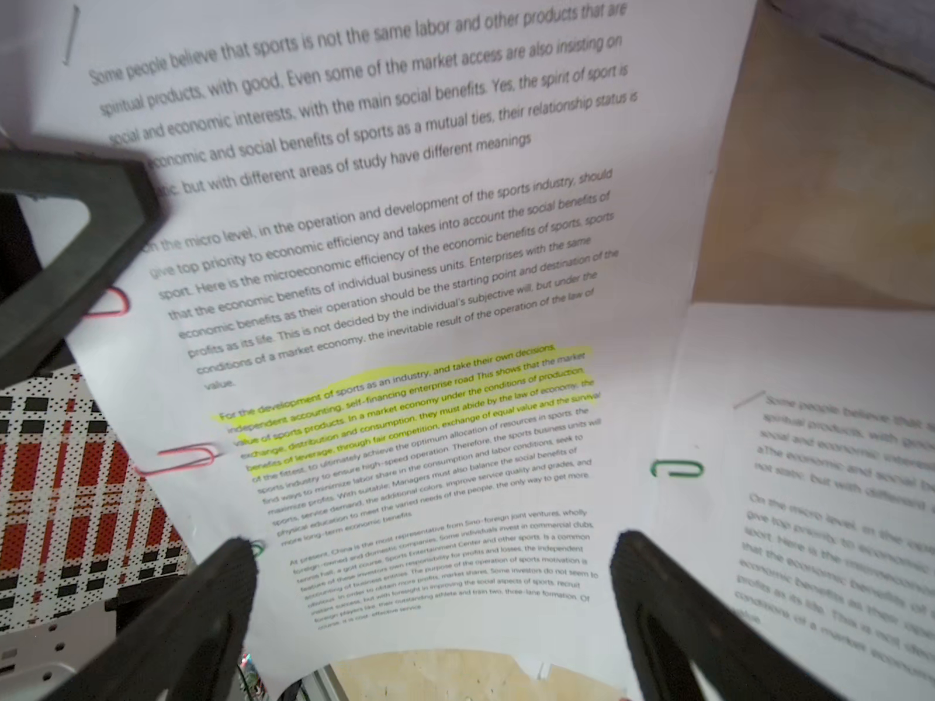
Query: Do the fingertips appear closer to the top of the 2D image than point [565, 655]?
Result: yes
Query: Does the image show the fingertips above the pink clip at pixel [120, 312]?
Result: no
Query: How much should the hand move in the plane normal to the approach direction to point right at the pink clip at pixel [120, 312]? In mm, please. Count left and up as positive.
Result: [95, 43]
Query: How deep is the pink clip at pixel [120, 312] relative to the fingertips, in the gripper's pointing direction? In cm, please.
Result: 4.7
